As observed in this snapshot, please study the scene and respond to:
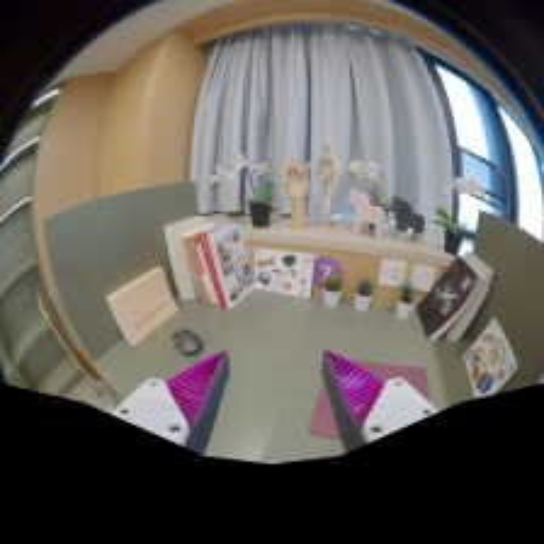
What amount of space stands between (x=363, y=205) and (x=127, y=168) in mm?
1109

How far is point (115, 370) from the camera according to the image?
15.05 inches

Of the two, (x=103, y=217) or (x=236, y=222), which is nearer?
(x=103, y=217)

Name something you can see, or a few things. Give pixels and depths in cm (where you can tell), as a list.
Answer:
- mouse (188, 343): 47.5 cm
- printed card (489, 360)
- grey-green desk (273, 329): 57.8 cm
- plant (261, 202): 76.0 cm
- paler pink flat sheet (333, 414)

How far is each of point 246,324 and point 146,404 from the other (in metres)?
0.537

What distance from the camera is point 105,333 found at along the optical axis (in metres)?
0.431

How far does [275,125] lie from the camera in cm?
88.1

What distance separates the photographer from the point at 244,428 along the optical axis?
30.3 centimetres

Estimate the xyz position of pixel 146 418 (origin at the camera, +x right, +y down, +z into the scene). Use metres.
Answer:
(-0.054, 0.063, 0.061)

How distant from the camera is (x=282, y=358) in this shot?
1.565 feet

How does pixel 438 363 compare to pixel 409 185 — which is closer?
pixel 438 363

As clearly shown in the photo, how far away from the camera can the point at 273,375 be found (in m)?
0.428

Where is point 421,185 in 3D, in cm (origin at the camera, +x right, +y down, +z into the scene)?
(69.4, -39.9, 74.5)

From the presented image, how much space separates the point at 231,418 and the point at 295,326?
32.3cm

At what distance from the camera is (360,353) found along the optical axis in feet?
1.550

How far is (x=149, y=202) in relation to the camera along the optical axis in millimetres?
539

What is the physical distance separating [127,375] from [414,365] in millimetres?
712

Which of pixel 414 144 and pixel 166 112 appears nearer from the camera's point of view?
pixel 414 144
